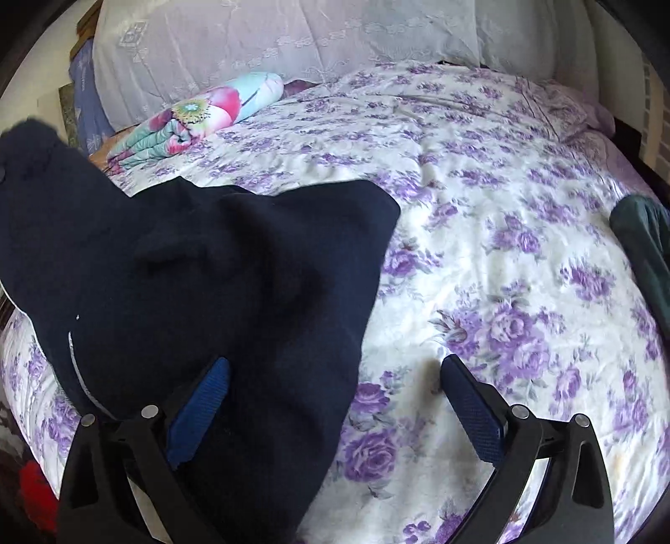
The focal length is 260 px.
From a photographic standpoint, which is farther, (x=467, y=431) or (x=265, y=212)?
(x=265, y=212)

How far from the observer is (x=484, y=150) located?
0.907ft

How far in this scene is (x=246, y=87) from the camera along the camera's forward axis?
483 millimetres

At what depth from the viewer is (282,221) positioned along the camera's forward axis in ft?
0.378

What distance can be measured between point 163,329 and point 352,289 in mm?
94

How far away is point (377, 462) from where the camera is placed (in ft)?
0.263

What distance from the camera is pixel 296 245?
0.105 m

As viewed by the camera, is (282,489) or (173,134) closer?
(282,489)

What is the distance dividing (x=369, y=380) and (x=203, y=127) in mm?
543

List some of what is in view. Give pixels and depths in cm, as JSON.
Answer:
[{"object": "flowered bedspread", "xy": [503, 251], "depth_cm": 14.7}, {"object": "dark navy pants", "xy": [201, 268], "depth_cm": 12.0}, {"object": "folded turquoise floral quilt", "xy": [197, 113], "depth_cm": 37.7}]

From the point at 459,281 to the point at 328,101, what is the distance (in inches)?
23.61

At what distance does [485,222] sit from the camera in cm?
16.8

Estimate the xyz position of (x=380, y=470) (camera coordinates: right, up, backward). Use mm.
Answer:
(16, -71, -78)

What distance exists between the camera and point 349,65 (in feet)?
1.740

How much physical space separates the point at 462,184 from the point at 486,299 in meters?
0.138

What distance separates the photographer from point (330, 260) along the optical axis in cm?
10.1

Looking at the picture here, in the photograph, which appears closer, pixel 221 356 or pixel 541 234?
pixel 221 356

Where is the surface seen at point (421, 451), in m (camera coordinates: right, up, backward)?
(0.033, -0.065, -0.080)
